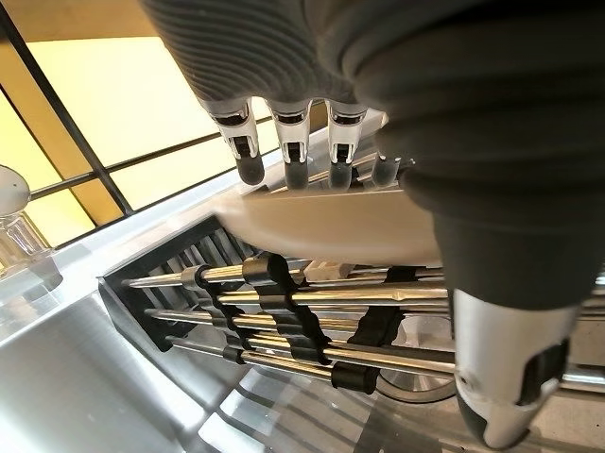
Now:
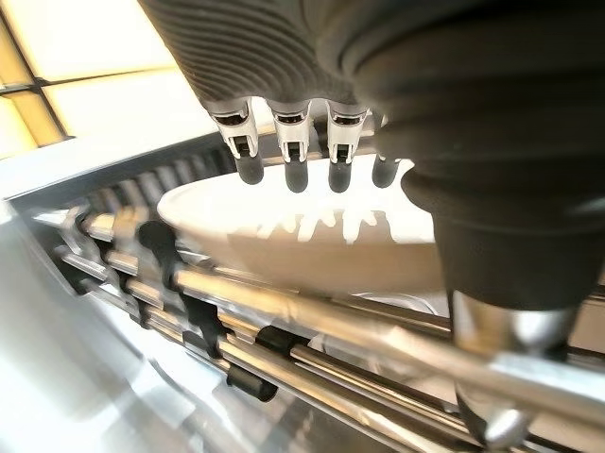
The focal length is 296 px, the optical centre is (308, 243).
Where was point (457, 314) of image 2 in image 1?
on the gripper
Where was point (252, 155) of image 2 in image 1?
on the gripper
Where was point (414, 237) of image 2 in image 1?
hidden
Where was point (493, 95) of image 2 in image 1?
on the gripper
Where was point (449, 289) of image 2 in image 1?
on the gripper
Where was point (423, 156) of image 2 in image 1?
on the gripper
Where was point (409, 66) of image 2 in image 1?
on the gripper
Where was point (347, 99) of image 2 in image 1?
on the gripper
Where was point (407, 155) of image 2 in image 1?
on the gripper
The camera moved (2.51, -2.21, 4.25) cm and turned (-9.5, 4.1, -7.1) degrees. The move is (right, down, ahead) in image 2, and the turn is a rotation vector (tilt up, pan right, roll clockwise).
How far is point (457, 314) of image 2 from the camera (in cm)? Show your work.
Match in image 1: it moves with the camera, so can't triangulate
Depth ≈ 7.2 cm
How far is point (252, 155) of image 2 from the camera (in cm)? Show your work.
Match in image 1: it moves with the camera, so can't triangulate
Depth ≈ 14.0 cm
